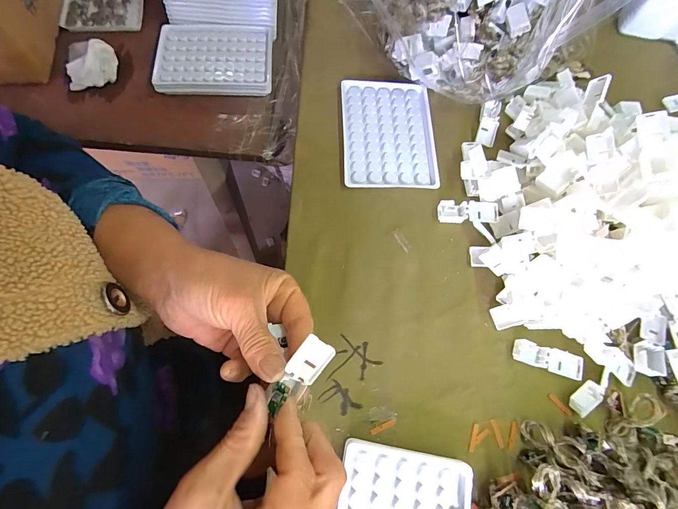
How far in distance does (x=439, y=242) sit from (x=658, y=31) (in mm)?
421

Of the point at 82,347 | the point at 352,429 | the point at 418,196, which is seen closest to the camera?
the point at 82,347

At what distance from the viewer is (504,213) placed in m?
0.341

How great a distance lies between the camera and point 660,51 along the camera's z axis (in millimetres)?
453

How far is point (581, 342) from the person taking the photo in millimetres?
300

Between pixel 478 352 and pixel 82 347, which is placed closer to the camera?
pixel 82 347

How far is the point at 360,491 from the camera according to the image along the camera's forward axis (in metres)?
0.253

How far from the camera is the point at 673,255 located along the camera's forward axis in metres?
0.293

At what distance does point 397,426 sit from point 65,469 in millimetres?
217

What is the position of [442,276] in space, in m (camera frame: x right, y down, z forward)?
(0.095, 0.020, 0.326)

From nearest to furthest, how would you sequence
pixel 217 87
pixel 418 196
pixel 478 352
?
pixel 478 352 → pixel 418 196 → pixel 217 87

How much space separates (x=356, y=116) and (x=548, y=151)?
18.4 centimetres

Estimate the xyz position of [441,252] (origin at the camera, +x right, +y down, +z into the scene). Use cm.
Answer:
(9.6, -0.2, 33.3)

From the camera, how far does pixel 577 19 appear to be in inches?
11.85

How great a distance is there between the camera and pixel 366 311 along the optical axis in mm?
309

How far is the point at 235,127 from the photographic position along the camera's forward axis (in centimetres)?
40.5

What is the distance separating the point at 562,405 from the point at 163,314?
32.3cm

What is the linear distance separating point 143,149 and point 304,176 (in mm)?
198

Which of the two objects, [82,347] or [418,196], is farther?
[418,196]

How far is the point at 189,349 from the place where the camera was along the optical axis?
38.8 centimetres

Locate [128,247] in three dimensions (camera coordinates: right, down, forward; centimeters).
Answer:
(-15.1, -0.5, 25.5)

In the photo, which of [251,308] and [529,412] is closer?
[251,308]

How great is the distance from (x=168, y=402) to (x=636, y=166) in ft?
1.520
